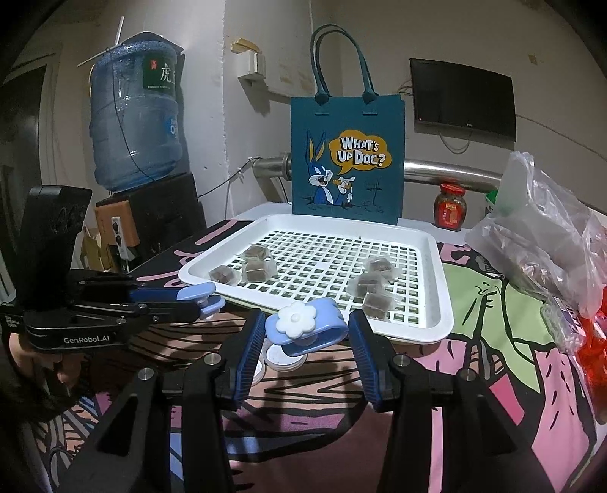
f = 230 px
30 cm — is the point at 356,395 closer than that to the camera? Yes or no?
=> yes
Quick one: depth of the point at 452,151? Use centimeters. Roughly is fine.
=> 123 cm
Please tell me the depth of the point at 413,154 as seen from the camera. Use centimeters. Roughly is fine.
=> 136 cm
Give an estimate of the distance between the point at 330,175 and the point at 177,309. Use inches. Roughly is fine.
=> 18 in
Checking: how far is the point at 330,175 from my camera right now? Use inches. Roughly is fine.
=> 20 in
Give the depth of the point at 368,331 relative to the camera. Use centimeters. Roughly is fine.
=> 10 cm
